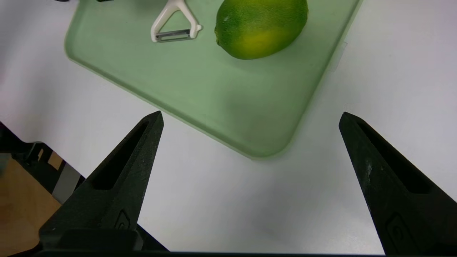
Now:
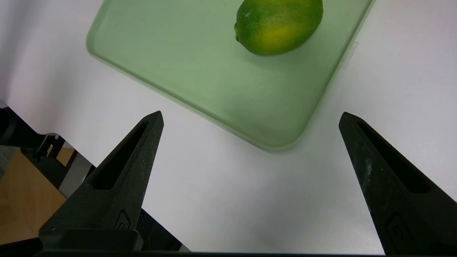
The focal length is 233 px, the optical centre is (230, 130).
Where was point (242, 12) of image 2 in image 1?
[221, 16]
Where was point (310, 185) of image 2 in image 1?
[299, 194]
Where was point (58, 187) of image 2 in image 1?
[51, 192]
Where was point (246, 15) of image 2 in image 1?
[225, 20]
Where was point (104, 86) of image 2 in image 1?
[86, 92]
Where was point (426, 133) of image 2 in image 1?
[417, 139]
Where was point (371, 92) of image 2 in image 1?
[360, 96]
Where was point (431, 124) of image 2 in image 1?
[422, 130]
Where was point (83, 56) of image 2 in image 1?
[63, 61]
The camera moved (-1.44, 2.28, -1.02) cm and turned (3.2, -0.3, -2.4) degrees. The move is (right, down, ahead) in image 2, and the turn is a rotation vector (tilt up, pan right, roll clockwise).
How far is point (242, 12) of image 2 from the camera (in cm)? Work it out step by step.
Same point in image 1: (221, 16)
Lens distortion: small
Corrected for the turn = (221, 16) rotated by (-3.2, 0.3, 2.4) degrees = (227, 31)
Disparity in y = 31 - 12 = 19 px
Pixels from centre = 31 - 130 = -99 px
Depth = (focal length * move down - pixels from centre * move ahead) / disparity = (233 * 2.28 - (-99) * (-1.02)) / 19 = (531.24 - 100.98) / 19 = 430.26 / 19 = 22.6 cm
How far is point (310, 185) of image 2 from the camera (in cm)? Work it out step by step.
Same point in image 1: (299, 194)
Lens distortion: small
Corrected for the turn = (299, 194) rotated by (-3.2, 0.3, 2.4) degrees = (298, 211)
Disparity in y = 211 - 185 = 26 px
Pixels from centre = 211 - 130 = 81 px
Depth = (focal length * move down - pixels from centre * move ahead) / disparity = (233 * 2.28 - 81 * (-1.02)) / 26 = (531.24 - (-82.62)) / 26 = 613.86 / 26 = 23.6 cm
